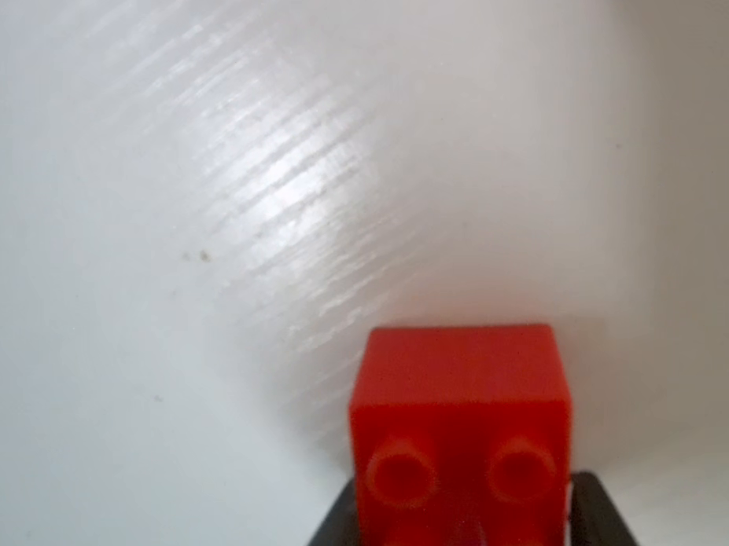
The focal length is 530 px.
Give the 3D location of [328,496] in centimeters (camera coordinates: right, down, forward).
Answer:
(-0.5, 3.9, 10.8)

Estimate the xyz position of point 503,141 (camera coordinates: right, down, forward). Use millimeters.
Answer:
(22, -19, 77)

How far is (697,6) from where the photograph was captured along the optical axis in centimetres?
6.6

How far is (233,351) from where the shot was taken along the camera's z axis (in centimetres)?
9.8

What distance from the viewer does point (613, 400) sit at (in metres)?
0.092

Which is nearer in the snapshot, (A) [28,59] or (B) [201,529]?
(A) [28,59]

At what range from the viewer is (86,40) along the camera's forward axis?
0.268ft

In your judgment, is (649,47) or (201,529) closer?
(649,47)

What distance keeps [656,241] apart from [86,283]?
0.309 ft

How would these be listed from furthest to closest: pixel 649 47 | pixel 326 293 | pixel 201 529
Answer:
pixel 201 529 > pixel 326 293 > pixel 649 47

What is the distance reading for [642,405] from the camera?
3.63 inches

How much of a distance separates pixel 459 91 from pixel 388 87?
0.011 meters

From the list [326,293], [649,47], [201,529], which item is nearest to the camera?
[649,47]

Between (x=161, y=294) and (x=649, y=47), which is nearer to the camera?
(x=649, y=47)

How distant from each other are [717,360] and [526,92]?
0.188 feet

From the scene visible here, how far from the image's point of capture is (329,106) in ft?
0.259

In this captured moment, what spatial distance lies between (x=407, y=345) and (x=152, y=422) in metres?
0.050

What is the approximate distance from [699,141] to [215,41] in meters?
0.074

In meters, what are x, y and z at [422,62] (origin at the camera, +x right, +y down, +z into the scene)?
(0.009, -0.029, 0.074)

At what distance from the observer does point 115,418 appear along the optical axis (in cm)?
10.7

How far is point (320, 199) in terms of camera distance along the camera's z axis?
0.279 ft

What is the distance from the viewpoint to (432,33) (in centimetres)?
7.2
